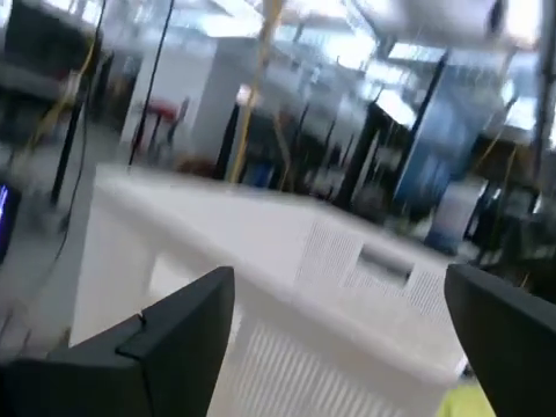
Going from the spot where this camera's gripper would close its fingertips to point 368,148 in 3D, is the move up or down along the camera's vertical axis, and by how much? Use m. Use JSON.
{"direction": "up", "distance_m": 0.230}

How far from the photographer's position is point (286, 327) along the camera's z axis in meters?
0.189

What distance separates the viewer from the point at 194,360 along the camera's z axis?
79 millimetres

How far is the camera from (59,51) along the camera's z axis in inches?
103.98

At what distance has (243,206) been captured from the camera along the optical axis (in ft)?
1.547

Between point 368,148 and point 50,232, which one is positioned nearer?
point 368,148

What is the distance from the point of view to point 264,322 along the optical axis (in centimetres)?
19.7

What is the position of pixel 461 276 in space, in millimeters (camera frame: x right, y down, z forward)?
(48, 18, 94)

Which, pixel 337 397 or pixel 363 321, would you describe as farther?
pixel 363 321

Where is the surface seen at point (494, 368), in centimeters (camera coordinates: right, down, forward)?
(4.9, 3.6, 8.0)

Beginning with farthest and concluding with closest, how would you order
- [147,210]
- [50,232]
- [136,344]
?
[50,232] > [147,210] > [136,344]

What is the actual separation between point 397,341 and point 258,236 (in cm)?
23.7

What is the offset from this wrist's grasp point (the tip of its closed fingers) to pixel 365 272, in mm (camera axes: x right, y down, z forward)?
(111, 74, 433)

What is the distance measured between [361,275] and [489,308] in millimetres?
476

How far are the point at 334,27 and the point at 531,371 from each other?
5458mm

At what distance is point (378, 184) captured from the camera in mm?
1268

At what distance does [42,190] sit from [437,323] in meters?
3.681

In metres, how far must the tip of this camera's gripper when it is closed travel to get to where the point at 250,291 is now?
0.102

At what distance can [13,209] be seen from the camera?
2249 mm

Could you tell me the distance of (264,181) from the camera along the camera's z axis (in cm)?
534.1

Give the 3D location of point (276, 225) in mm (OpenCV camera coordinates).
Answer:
(-2, 24, 538)

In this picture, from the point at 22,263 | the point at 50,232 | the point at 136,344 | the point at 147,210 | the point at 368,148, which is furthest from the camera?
the point at 50,232

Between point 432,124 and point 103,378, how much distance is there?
4.059 feet

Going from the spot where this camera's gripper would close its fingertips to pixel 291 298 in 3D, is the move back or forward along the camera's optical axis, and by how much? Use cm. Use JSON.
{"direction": "forward", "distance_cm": 7.8}

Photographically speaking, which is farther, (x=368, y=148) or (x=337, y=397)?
(x=368, y=148)

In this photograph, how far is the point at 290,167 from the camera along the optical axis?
529.5cm

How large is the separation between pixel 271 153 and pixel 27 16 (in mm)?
3202
